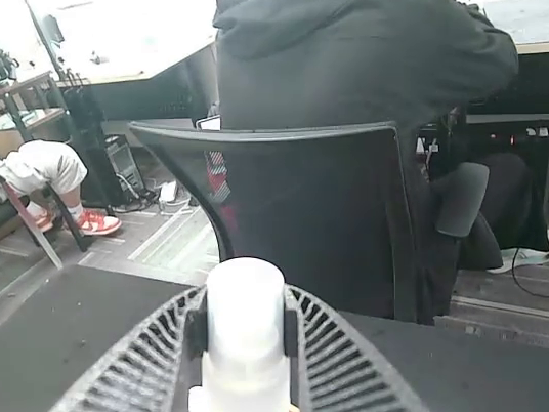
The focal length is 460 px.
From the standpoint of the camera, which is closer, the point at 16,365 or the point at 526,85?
the point at 16,365

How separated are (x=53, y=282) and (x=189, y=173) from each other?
26.1 centimetres

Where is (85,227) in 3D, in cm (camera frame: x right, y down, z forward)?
(-85.8, 9.5, 209.5)

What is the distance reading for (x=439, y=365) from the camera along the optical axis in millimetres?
461

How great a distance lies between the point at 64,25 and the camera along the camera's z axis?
7.787 ft

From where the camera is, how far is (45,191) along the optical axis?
1.954 meters

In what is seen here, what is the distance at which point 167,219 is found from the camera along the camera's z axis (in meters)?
2.108

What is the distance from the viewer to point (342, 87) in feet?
2.123

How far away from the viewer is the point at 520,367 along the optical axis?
44.5cm

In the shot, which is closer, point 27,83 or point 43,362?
point 43,362

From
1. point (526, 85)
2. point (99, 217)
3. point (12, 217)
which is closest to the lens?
point (526, 85)

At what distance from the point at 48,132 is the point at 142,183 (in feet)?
1.670

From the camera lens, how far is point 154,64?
1.983m

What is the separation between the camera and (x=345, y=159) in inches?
23.18

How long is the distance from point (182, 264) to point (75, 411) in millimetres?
1759

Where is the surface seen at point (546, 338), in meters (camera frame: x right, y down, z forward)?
(0.715, 0.349, 1.233)

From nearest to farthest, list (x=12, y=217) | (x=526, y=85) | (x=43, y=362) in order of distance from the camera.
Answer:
(x=43, y=362) < (x=526, y=85) < (x=12, y=217)

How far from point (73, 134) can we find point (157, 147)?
1.533m

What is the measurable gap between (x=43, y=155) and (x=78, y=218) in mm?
386

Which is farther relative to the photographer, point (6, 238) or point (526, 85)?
point (6, 238)

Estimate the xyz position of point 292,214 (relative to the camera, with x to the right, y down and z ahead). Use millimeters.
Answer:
(27, 13, 689)

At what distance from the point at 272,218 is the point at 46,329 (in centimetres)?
34.7

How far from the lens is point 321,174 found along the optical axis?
2.022 feet
